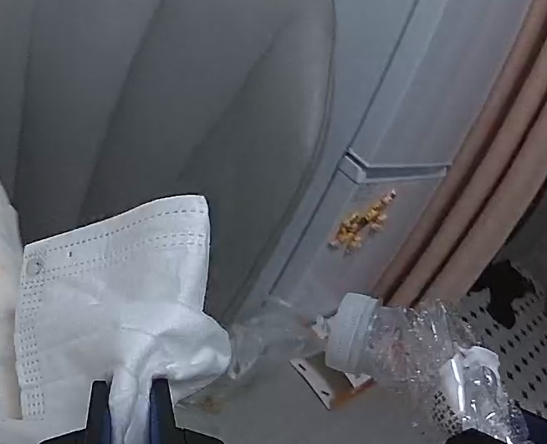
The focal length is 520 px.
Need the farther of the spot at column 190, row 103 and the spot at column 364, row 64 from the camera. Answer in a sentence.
Between the spot at column 190, row 103 and the spot at column 364, row 64, the object deeper in the scene is the spot at column 364, row 64.
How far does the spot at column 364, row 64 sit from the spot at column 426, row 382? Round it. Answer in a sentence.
The segment joining the spot at column 426, row 382 and the spot at column 364, row 64 has a length of 34in.
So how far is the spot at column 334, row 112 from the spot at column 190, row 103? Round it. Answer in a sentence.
The segment joining the spot at column 334, row 112 and the spot at column 190, row 103 has a length of 21in.
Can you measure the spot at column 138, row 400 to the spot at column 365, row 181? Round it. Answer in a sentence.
The distance of the spot at column 138, row 400 from the spot at column 365, row 181 is about 37in.
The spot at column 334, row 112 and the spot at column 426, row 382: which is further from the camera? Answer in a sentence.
Between the spot at column 426, row 382 and the spot at column 334, row 112, the one that lies farther from the camera is the spot at column 334, row 112.
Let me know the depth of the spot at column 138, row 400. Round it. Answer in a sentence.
The spot at column 138, row 400 has a depth from the camera of 4in.
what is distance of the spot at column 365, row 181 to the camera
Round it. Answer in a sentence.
Measured from the camera, the spot at column 365, row 181 is 40in away.
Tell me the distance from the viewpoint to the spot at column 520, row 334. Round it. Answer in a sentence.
The spot at column 520, row 334 appears at a camera distance of 82in.
